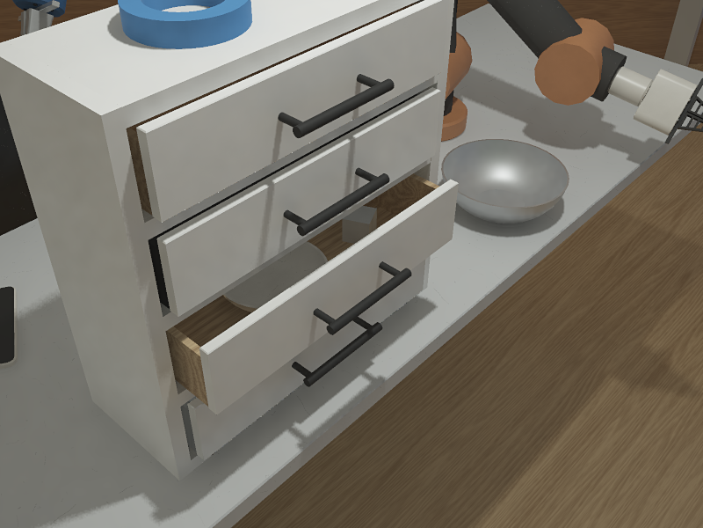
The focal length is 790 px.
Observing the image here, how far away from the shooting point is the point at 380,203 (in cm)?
102.1

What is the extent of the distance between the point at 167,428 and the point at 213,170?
11.24 inches

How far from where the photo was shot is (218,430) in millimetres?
838

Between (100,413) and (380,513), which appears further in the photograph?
(380,513)

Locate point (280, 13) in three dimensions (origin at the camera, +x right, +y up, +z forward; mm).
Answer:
(-64, 228, 715)

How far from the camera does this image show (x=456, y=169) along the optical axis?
126.5 cm

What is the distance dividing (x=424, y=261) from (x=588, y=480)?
118.7 centimetres

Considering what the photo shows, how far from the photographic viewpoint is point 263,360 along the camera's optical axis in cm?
77.5

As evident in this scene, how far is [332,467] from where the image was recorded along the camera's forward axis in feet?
6.508

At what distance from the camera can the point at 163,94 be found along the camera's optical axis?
1.971 feet

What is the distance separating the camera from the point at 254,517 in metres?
1.873

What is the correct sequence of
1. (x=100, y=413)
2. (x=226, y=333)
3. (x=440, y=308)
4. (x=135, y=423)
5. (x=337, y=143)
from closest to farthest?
1. (x=226, y=333)
2. (x=337, y=143)
3. (x=135, y=423)
4. (x=100, y=413)
5. (x=440, y=308)

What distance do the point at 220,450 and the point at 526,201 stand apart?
644 millimetres

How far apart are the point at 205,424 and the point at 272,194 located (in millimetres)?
257

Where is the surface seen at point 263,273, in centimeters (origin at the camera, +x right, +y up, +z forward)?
(-10.3, -1.1, 91.2)

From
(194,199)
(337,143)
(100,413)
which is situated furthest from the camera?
(100,413)

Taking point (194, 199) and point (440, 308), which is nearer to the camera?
point (194, 199)

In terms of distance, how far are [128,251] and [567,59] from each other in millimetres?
846

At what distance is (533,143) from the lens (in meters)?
1.399

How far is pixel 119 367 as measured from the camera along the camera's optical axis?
0.805 meters

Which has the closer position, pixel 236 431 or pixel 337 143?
pixel 337 143

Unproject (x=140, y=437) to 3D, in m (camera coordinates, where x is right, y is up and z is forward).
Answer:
(-0.234, -0.192, 0.870)

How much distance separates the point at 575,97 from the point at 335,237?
534 mm
